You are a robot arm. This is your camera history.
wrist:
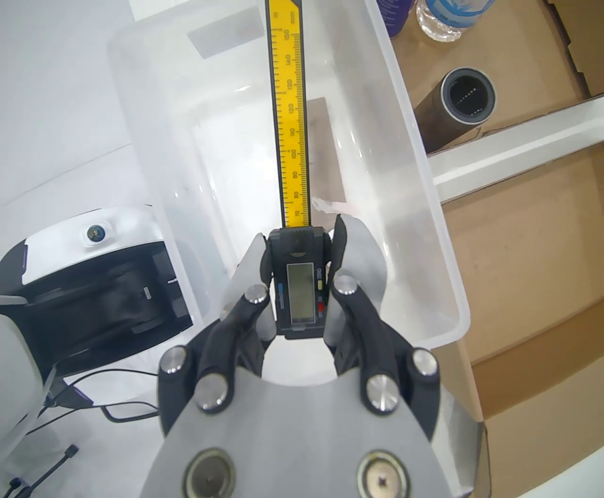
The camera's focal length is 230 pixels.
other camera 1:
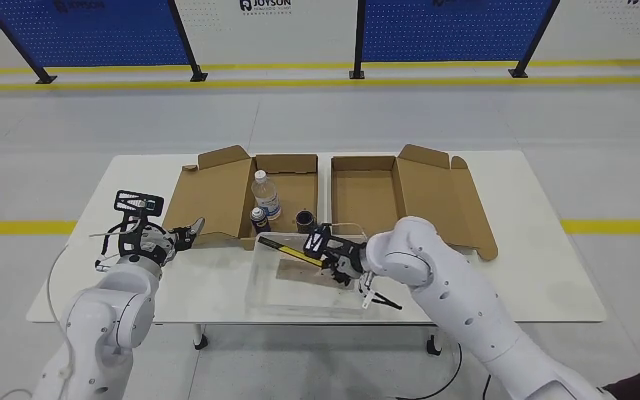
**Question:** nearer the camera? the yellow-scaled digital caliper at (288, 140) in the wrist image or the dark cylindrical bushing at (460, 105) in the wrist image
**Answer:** the yellow-scaled digital caliper

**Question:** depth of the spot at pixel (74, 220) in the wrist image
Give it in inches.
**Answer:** roughly 24.4 inches

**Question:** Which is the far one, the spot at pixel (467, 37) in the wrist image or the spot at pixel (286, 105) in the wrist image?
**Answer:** the spot at pixel (467, 37) in the wrist image

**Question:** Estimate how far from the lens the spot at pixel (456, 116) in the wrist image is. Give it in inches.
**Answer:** roughly 7.0 inches

